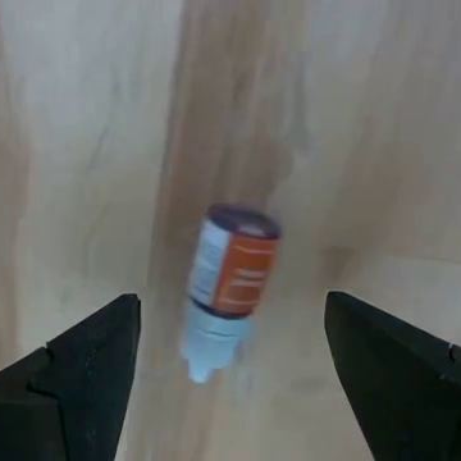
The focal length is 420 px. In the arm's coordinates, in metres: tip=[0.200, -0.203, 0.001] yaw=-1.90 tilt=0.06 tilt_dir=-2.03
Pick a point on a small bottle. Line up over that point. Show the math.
Small bottle: at (226, 287)
Spot straight below the gripper: (230, 307)
Error right in the picture ≈ -0.003 m
Error up in the picture ≈ 0.011 m
Picture right, in the arm's axes = (cos(yaw), sin(yaw)) = (cos(-1.90), sin(-1.90)) = (-0.323, -0.946)
Picture up, in the arm's axes = (-sin(yaw), cos(yaw)) = (0.946, -0.323)
Move = error right × picture right + error up × picture up = -0.003 × (-0.323, -0.946) + 0.011 × (0.946, -0.323) = (0.011, -0.001) m
Target = tip + move = (0.200, -0.203) + (0.011, -0.001) = (0.211, -0.204) m
Length of the move = √(0.011² + (-0.001)²) = 0.011 m
Lined up before the move (within 0.02 m)? 0.011 < 0.02, so yes
